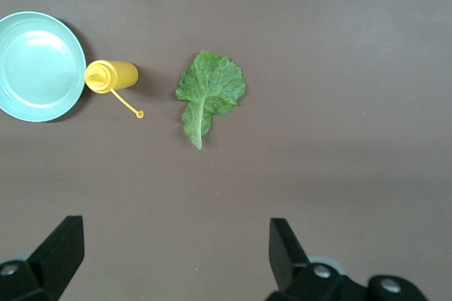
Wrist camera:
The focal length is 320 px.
Input: Tell me how to nudge the arm so it's aiming right at the leaf. Give it in centimetres.
Output: right 3.6 / up 5.2
Input: How far to go forward till I'm level with the leaf? Give it in centimetres.
Output: 41.8
